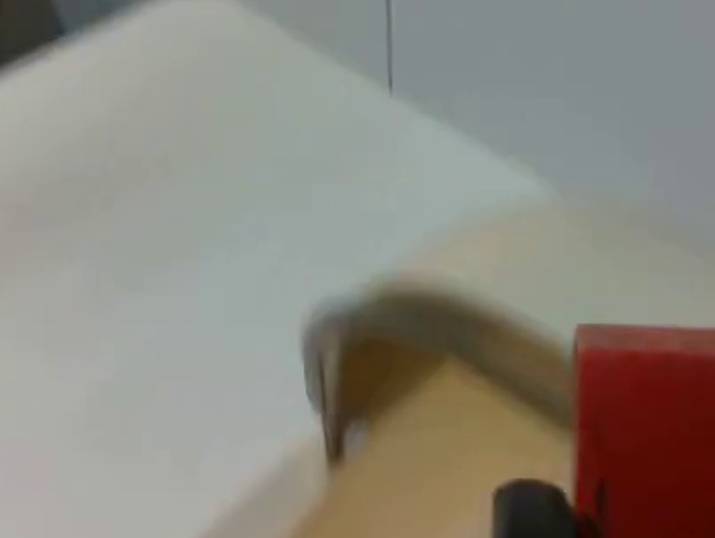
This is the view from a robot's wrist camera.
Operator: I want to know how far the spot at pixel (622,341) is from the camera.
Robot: 10.5cm
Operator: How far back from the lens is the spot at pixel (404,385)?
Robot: 40.0cm
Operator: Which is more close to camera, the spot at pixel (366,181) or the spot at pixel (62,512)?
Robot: the spot at pixel (62,512)
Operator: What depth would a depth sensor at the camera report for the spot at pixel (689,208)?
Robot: 58.8cm
